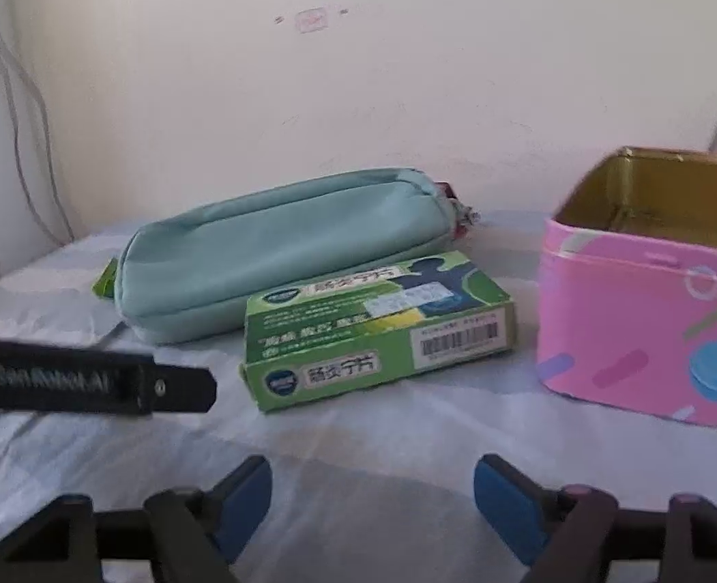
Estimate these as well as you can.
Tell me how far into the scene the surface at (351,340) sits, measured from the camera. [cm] 21.3 cm
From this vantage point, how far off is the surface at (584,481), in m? 0.151 m
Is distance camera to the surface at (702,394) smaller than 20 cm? Yes
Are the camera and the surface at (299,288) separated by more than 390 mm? No
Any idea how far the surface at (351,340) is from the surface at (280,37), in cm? 40.7 cm
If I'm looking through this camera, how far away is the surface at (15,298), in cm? 47.8 cm
